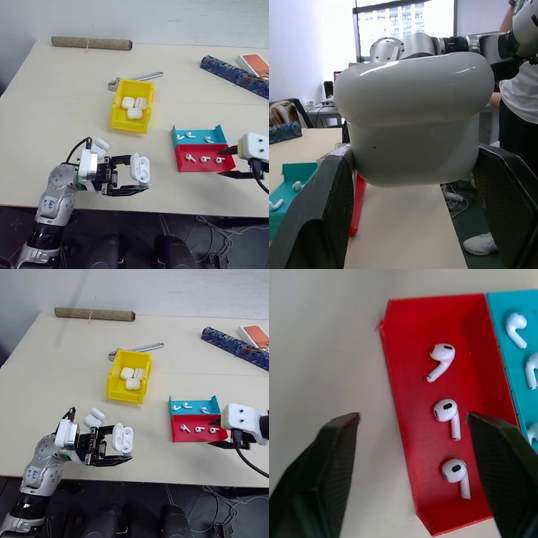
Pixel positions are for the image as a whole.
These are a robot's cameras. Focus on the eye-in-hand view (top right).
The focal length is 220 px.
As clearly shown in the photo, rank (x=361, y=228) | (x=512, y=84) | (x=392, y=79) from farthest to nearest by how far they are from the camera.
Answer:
(x=512, y=84), (x=361, y=228), (x=392, y=79)

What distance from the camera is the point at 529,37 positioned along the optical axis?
0.945ft

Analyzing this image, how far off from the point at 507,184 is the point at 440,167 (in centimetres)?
2.5

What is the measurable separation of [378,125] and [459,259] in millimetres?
213

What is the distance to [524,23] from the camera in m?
0.28

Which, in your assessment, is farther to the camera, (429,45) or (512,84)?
(512,84)

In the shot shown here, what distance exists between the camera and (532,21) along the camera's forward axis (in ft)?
0.90

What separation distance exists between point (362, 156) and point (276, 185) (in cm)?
38.0

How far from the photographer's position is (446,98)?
0.07 meters

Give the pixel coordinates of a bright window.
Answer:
[403,23]

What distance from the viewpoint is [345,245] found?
0.07 m

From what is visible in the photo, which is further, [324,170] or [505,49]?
[505,49]

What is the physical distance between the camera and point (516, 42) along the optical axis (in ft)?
1.01

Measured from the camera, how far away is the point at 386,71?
0.07m

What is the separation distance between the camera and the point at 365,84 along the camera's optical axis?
0.07 m

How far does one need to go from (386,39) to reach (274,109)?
3.014 ft

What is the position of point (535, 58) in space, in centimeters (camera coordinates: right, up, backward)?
(18.9, 10.8, -32.8)

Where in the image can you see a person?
(534, 129)

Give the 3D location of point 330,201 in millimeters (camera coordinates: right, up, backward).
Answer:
(-21, -19, -60)
